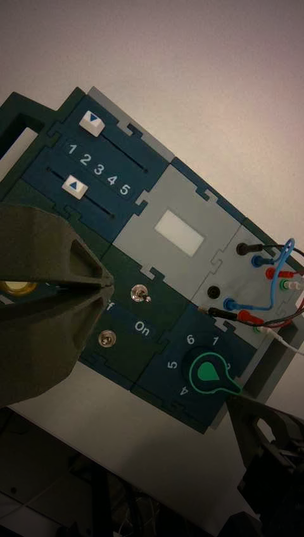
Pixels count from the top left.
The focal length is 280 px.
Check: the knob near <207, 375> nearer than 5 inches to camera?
Nope.
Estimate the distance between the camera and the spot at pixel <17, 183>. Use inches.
9.5
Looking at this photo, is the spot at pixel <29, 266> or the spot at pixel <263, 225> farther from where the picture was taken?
spot at pixel <263, 225>
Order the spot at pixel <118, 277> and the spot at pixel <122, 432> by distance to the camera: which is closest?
spot at pixel <118, 277>
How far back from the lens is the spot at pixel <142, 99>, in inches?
13.3
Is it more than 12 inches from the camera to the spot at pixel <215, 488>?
Yep.
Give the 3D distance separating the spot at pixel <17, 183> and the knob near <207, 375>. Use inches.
9.9
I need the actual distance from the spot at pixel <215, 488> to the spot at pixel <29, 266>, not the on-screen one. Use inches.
18.8
